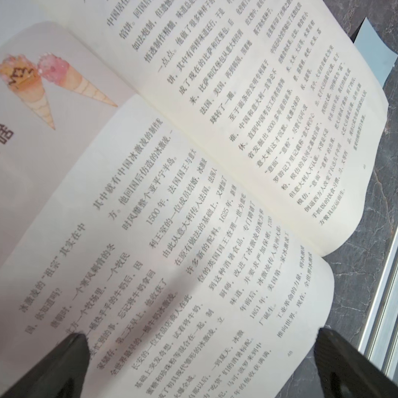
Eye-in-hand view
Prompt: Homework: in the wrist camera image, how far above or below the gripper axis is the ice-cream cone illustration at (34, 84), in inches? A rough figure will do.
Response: 3 up

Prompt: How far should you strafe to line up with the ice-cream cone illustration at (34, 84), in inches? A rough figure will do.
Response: 3 left

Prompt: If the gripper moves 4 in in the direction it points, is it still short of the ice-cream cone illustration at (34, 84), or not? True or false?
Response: False

